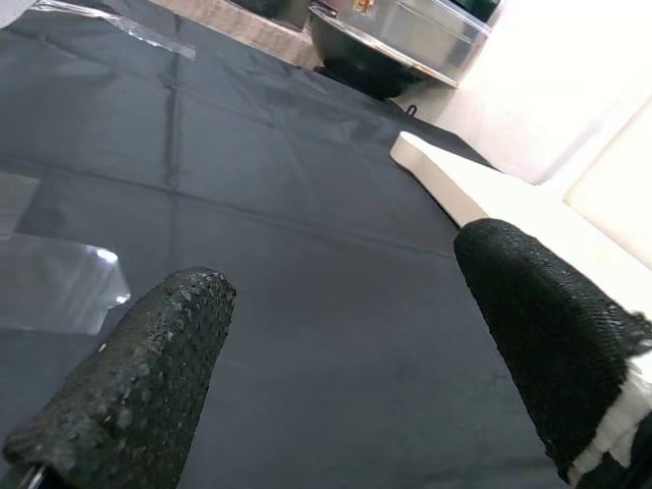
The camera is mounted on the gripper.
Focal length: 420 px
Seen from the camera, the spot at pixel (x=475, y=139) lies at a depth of 101 centimetres.
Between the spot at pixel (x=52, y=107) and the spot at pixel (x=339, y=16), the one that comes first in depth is the spot at pixel (x=52, y=107).
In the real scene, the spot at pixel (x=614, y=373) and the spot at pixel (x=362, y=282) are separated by 23 centimetres, point to point.
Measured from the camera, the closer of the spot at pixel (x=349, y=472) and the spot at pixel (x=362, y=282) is the spot at pixel (x=349, y=472).
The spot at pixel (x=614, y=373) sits 6 centimetres from the camera.
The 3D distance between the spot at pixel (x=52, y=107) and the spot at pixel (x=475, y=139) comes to 93 centimetres.
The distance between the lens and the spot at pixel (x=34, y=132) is 26 centimetres.
